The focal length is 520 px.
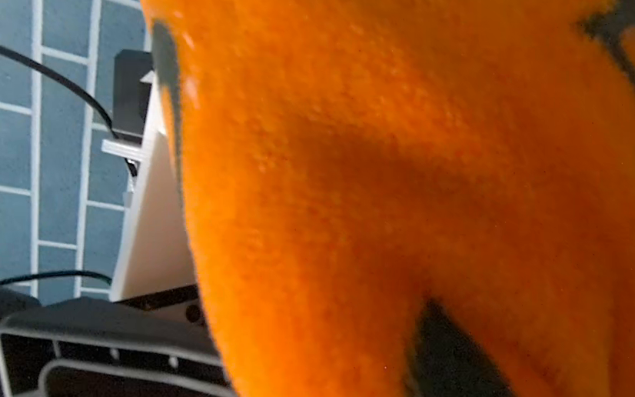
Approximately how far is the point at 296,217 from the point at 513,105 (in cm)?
2.9

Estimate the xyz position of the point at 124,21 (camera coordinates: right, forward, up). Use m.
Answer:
(-0.181, 0.590, 0.164)

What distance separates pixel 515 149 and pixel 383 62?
1.8 centimetres

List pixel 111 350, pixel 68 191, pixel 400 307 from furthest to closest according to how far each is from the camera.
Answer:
pixel 68 191 > pixel 111 350 > pixel 400 307

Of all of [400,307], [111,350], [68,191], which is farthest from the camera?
[68,191]

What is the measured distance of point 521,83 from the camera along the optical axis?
61 millimetres

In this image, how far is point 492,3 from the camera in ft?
0.21

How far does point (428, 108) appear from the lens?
0.196 ft

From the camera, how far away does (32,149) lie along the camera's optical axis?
0.68 m

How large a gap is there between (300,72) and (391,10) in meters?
0.01

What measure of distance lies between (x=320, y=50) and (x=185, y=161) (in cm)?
2.1

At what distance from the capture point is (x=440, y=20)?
0.06m

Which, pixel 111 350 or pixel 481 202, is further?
pixel 111 350

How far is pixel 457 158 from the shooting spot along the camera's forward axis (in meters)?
0.06

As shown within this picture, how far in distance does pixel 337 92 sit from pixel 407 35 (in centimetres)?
1.0

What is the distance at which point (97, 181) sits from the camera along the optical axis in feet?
2.33

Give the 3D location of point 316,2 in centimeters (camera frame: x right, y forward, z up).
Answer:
(0.0, 6.3, 2.1)

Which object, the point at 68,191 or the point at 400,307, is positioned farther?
the point at 68,191

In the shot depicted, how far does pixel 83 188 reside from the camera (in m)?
0.72

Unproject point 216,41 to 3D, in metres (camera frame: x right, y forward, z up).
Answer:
(-0.011, 0.068, 0.017)

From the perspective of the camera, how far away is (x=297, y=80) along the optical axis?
63 mm
